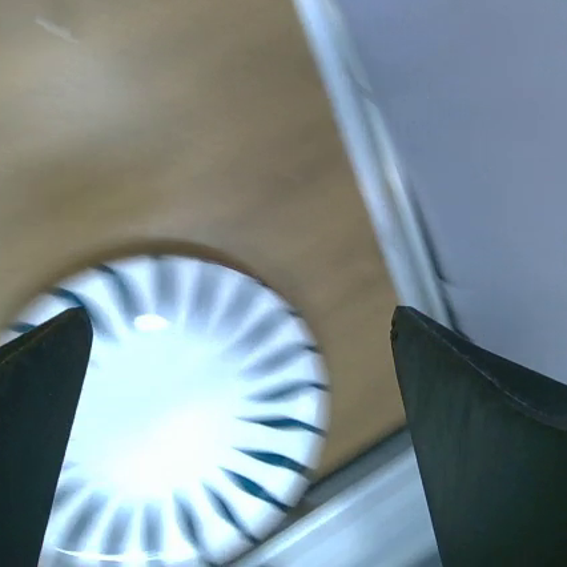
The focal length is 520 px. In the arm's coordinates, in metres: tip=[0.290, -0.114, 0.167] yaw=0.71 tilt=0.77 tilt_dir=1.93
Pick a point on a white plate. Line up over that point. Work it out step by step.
White plate: pixel (201, 421)
Going straight down, the gripper lands at: (163, 247)
Offset right in the image ~ 0.019 m
Offset up in the image ~ -0.107 m
Image right, in the arm's axes = (cos(yaw), sin(yaw)) = (cos(0.71), sin(0.71)) = (0.758, 0.652)
Image up, in the arm's axes = (-sin(yaw), cos(yaw)) = (-0.652, 0.758)
Move = offset right * image right + offset up * image up = 0.019 * (0.758, 0.652) + (-0.107) * (-0.652, 0.758) = (0.084, -0.069) m
New position = tip + move = (0.290, -0.114) + (0.084, -0.069) = (0.374, -0.183) m
Length of the move = sqrt(0.084**2 + (-0.069)**2) = 0.109 m
Lined up before moving (within 0.02 m)? 0.109 >= 0.02, so no
